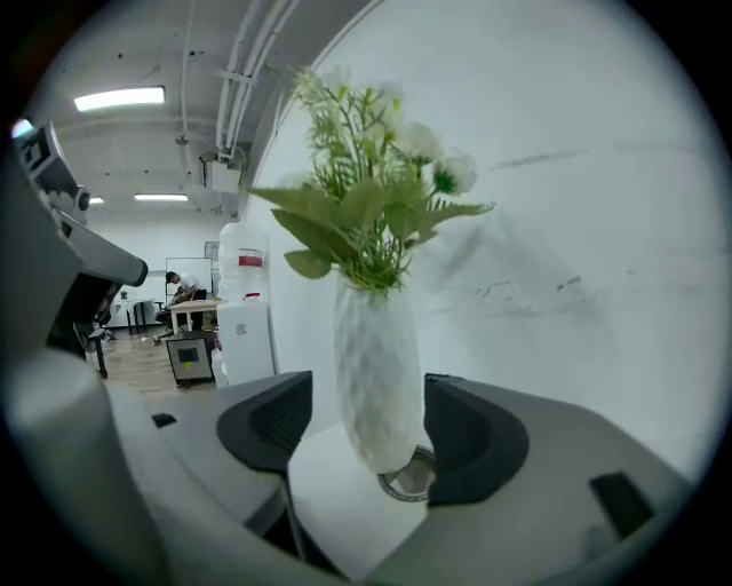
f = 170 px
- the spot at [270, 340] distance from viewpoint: 104.6 cm
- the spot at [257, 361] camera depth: 98.1 cm
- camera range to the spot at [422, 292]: 25.5 cm
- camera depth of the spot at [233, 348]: 88.1 cm
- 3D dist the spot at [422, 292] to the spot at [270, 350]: 114.9 cm
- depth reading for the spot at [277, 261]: 86.6 cm
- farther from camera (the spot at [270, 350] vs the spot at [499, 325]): The spot at [270, 350]
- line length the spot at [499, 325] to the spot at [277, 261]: 96.3 cm
